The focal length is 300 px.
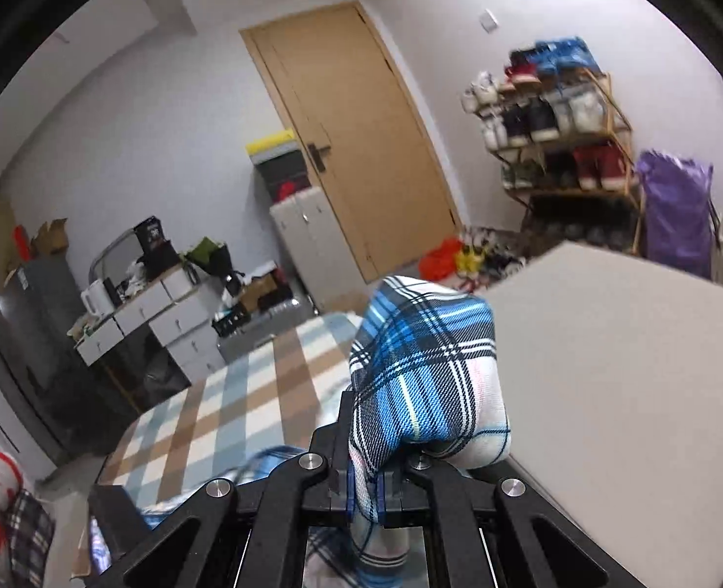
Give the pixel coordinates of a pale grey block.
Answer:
(625, 398)

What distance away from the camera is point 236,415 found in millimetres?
437

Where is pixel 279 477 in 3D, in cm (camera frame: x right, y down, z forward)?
(-2.2, 4.8, 6.7)

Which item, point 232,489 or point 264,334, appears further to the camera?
point 264,334

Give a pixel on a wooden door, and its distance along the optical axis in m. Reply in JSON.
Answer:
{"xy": [356, 139], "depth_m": 1.761}

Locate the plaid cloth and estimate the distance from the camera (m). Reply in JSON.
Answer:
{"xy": [424, 369], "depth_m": 0.079}

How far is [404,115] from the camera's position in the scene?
177.7 centimetres

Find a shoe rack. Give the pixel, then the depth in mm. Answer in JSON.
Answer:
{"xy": [562, 129], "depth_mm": 730}

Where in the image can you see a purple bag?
(674,212)

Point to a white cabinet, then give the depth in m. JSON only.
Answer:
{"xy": [307, 242], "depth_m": 1.412}

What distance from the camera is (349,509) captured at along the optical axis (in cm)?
6.1

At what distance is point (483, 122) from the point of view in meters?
1.06

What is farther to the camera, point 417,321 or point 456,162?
point 456,162

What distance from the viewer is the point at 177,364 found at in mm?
1515

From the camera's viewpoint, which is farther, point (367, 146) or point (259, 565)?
point (367, 146)

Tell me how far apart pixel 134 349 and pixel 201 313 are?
831mm

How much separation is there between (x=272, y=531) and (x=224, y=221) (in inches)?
75.59

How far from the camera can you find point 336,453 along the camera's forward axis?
0.262ft

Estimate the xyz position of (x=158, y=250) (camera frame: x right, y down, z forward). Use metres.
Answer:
(-1.029, -0.245, 1.278)

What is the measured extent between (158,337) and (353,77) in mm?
1956

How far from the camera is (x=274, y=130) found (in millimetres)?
1624

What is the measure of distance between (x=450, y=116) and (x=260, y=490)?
2.04 metres

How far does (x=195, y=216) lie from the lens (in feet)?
5.38
